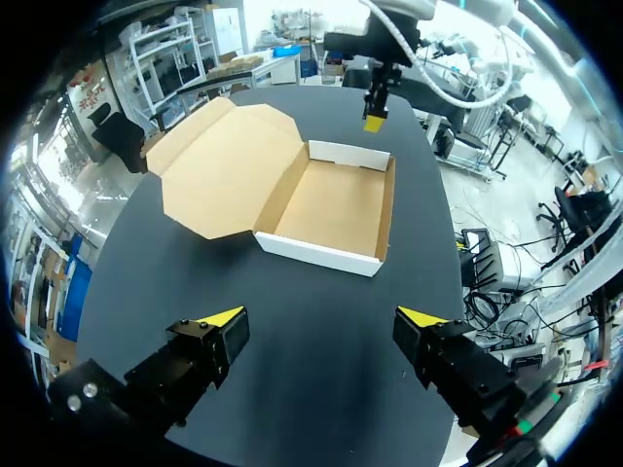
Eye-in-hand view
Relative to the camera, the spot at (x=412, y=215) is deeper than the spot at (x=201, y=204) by 87 mm.
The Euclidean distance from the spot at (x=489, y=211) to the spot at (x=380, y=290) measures 1674 mm.
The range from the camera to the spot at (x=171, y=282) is 238 mm.
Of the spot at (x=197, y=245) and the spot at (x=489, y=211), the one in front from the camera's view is the spot at (x=197, y=245).
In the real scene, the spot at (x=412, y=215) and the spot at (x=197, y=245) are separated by 330 mm, point to point.
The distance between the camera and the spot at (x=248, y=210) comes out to 235 mm.
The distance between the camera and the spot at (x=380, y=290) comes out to 234 mm.
